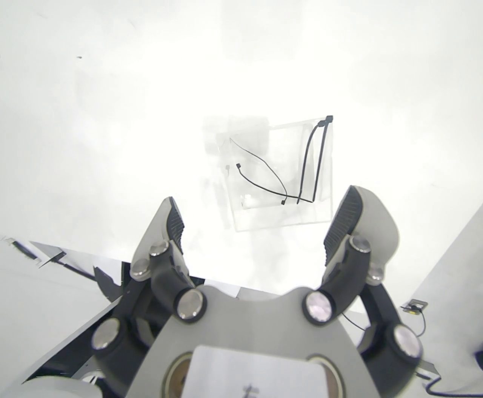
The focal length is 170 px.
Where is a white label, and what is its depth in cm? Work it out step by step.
Position in the image: (219, 372)
Edge pixels: (188, 371), (324, 371)
Size in pixels = 324 - 188 = 136 px
Physical size ≈ 3.5 cm
Depth = focal length × physical size / size in pixels = 170 × 3.5 / 136 = 4.4 cm
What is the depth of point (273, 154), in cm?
18.2
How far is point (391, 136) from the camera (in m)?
0.17
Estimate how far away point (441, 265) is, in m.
1.01
